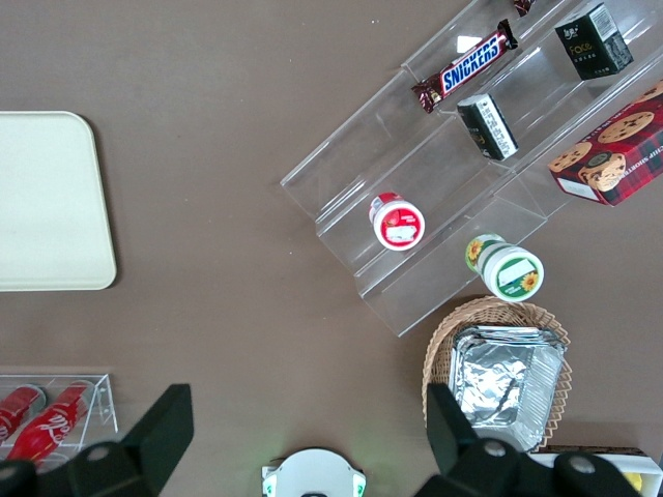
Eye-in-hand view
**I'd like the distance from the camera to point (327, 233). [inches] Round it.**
24 in from the camera.

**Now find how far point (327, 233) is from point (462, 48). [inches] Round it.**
The distance is about 12 in.

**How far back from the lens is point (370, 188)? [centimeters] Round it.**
Depth: 59 cm.

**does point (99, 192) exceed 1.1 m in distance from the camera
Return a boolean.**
False

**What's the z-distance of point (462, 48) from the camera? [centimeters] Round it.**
That's 54 cm.

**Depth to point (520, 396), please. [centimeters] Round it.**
Estimated at 67 cm.

